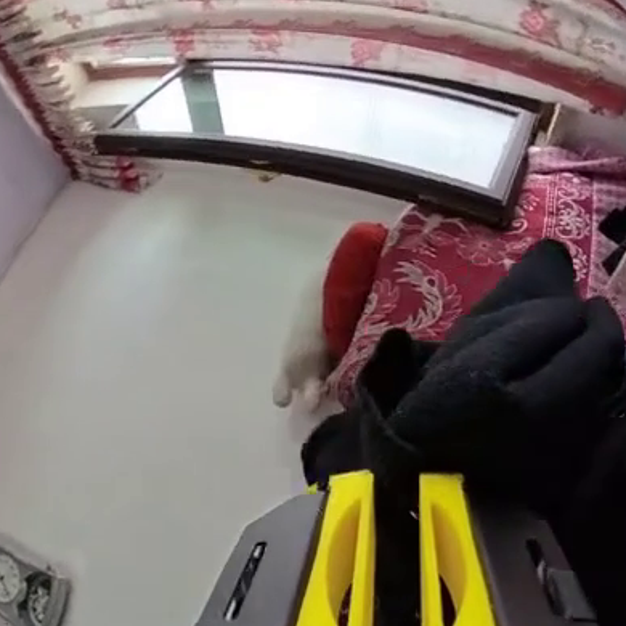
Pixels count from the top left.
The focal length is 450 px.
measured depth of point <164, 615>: 130 cm
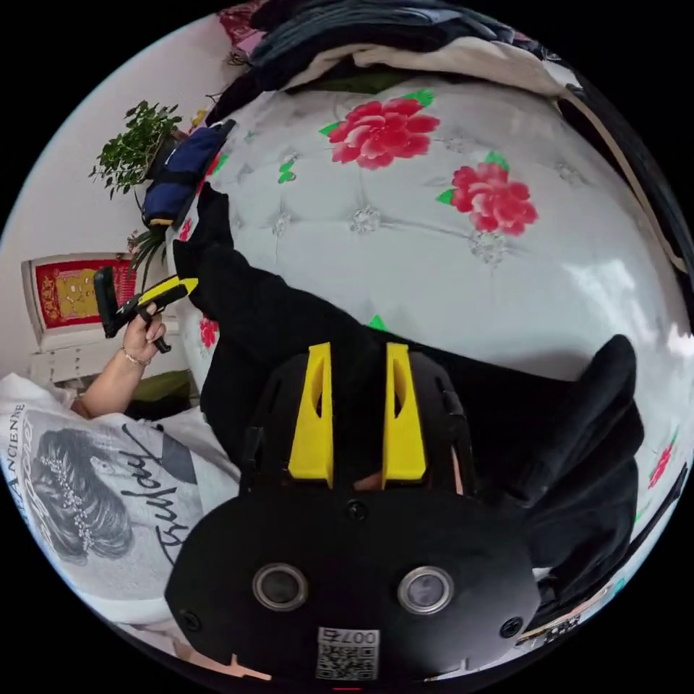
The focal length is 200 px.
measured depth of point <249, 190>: 27 cm
